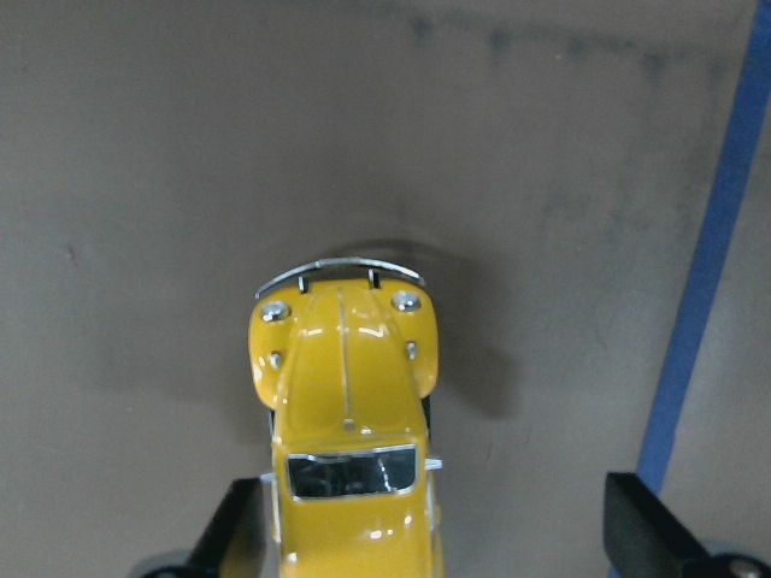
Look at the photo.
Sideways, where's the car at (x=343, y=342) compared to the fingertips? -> Left 0.023 metres.
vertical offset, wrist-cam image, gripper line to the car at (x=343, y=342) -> Up 0.048 metres.
